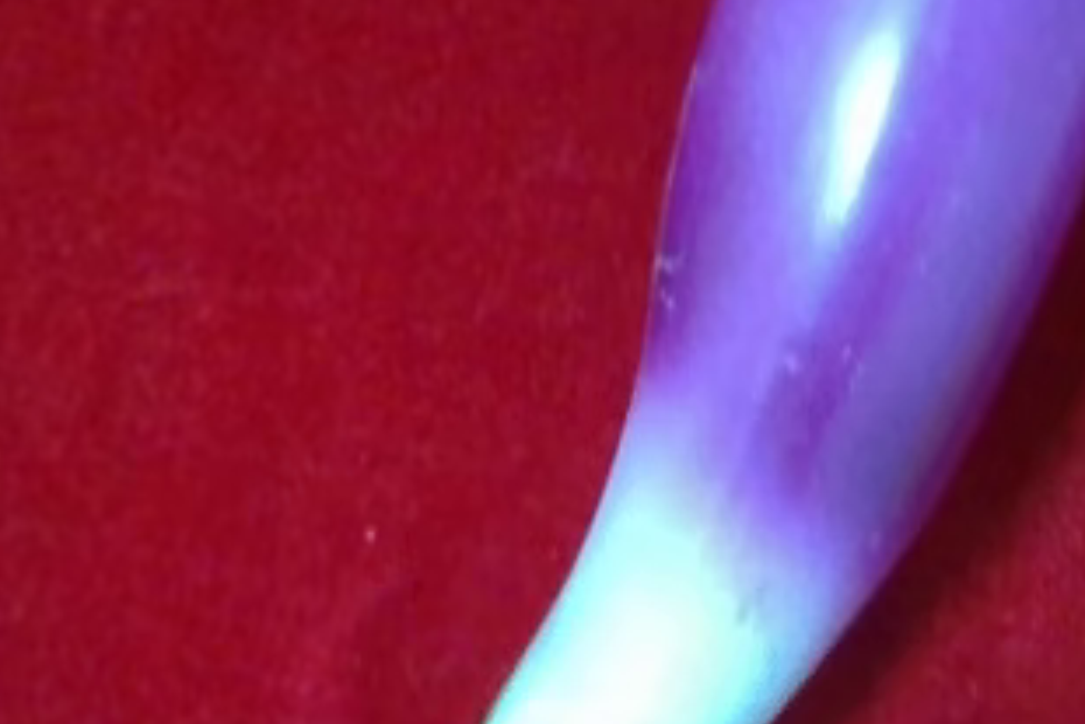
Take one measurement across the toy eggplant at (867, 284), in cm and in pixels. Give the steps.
Real size ≈ 4.5 cm
Endpoints: (667, 208), (1017, 341)
Size in the image = √((1017 − 667)² + (341 − 208)²) = 374 px
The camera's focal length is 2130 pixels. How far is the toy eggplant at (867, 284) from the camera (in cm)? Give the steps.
Distance = focal length × real size ÷ size in the image = 2130 × 4.5 ÷ 374 = 25.6 cm
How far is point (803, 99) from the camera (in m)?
0.244
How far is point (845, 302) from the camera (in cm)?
24.4
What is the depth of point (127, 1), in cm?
28.8
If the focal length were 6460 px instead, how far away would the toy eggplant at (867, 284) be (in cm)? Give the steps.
Distance = focal length × real size ÷ size in the image = 6460 × 4.5 ÷ 374 = 77.7 cm
